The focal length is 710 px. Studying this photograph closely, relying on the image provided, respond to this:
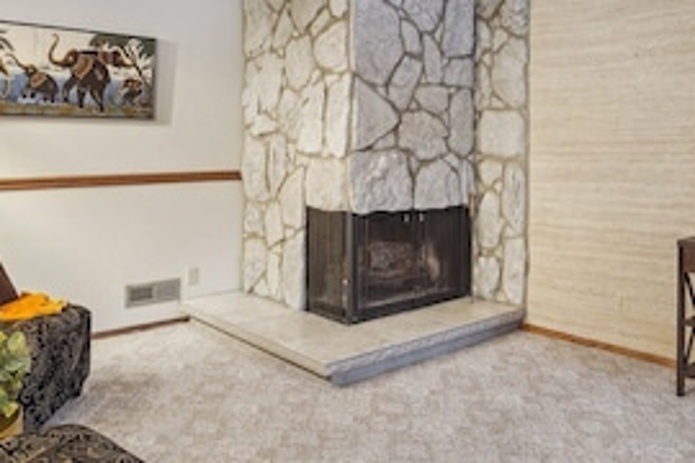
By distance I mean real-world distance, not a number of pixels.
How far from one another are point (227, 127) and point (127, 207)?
2.93ft

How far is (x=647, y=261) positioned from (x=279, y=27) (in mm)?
2914

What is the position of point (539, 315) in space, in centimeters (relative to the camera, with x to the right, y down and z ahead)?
(131, 56, 469)

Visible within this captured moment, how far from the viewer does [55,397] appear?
3694 mm

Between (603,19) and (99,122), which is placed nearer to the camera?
(603,19)

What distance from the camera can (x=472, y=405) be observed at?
11.7 feet

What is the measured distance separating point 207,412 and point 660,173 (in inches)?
106

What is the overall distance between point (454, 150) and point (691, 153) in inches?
67.8

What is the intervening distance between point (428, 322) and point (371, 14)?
196 cm

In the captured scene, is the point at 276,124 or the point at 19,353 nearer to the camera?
the point at 19,353

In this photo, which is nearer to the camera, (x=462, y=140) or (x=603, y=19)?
(x=603, y=19)

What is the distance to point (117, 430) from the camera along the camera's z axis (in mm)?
3551

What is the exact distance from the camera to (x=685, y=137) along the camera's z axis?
3684mm

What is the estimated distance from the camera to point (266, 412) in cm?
362

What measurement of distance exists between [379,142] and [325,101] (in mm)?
433

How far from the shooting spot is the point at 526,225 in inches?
186

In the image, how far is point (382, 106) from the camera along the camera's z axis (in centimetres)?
451

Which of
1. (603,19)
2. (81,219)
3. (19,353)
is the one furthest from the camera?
(81,219)

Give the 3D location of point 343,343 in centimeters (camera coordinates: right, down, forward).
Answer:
(2, 61, 419)

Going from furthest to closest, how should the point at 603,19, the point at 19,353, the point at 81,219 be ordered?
the point at 81,219, the point at 603,19, the point at 19,353

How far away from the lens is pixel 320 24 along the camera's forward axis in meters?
4.55

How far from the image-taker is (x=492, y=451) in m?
3.05

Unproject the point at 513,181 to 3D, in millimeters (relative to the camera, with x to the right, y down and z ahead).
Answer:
(1158, -350, 4762)
